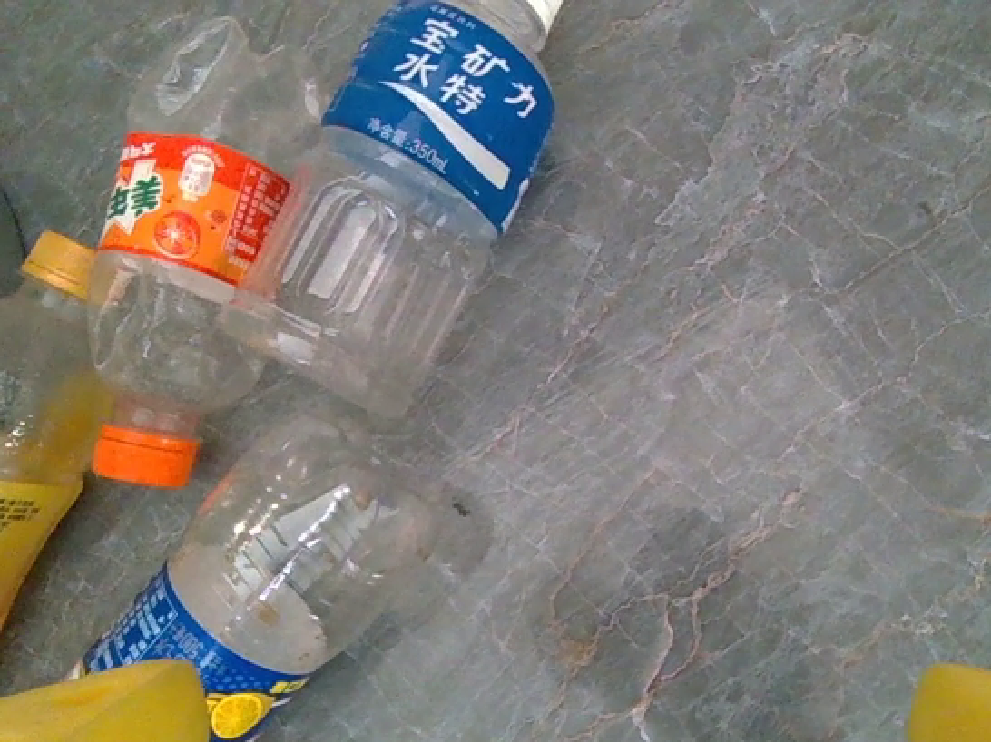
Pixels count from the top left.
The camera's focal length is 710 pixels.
<question>Would shifting the gripper to the left, as the camera sees it, shrink its sideways misalignment with the blue-labelled bottle at (372, 258)?</question>
<answer>Yes.</answer>
<question>A sideways reach starts at the blue-labelled bottle at (372, 258) and ends at the yellow bottle at (37, 403). Which image direction is that, left or right?</question>
<answer>Left.</answer>
